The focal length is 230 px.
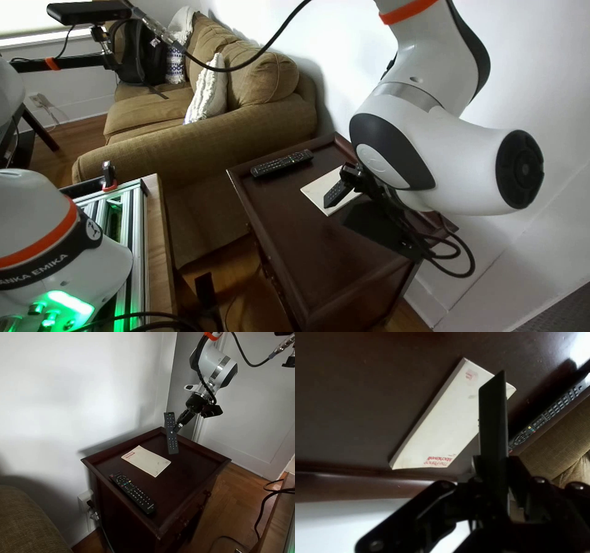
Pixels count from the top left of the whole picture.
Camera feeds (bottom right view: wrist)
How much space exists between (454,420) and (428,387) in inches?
3.12

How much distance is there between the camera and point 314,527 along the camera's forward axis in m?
0.395

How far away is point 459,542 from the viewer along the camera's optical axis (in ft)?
2.050

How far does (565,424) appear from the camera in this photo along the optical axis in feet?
1.924

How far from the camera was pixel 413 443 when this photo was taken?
1.077 feet

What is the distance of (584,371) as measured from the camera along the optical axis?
0.380m

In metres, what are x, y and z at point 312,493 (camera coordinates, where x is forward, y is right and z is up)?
(0.285, -0.159, -0.062)

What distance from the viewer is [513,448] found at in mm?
452

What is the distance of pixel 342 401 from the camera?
22.8cm

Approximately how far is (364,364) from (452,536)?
0.533 meters

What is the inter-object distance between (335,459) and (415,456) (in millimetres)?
113

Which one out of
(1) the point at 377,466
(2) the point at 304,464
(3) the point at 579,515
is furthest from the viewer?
(1) the point at 377,466

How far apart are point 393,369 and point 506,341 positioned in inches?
5.39

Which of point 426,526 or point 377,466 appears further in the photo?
point 377,466

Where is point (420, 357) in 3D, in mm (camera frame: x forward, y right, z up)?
(228, -22, 85)

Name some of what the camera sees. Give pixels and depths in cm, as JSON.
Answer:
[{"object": "remote", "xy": [548, 413], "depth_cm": 41.3}]

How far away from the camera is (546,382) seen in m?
0.373

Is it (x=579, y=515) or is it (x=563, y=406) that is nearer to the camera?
(x=579, y=515)
